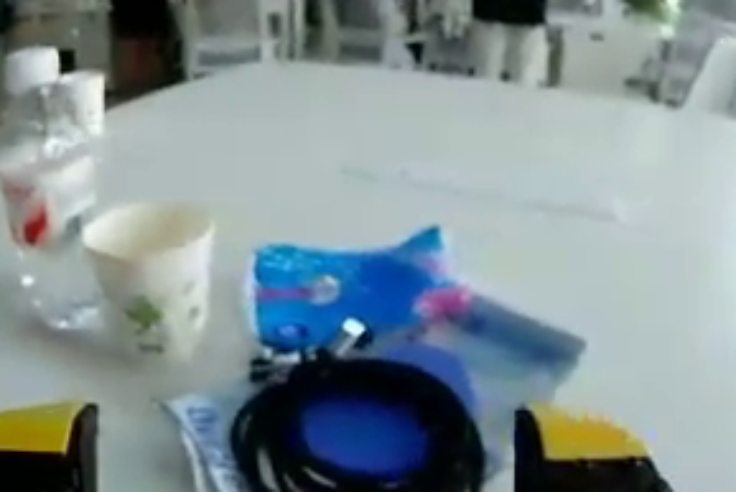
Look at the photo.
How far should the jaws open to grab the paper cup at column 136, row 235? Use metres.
0.060m

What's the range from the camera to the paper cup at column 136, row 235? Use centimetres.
31.6cm

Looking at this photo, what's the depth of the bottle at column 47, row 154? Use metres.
0.285m

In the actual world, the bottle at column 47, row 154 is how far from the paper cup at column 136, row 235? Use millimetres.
73mm

